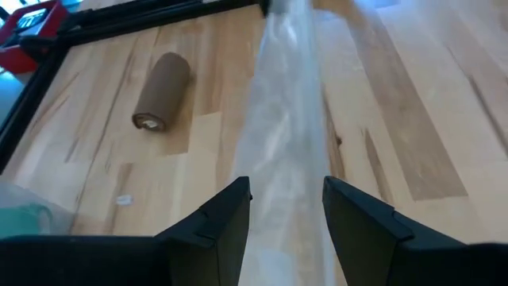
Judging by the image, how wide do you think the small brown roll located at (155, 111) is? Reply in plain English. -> The estimated width of the small brown roll located at (155, 111) is 1.9 inches.
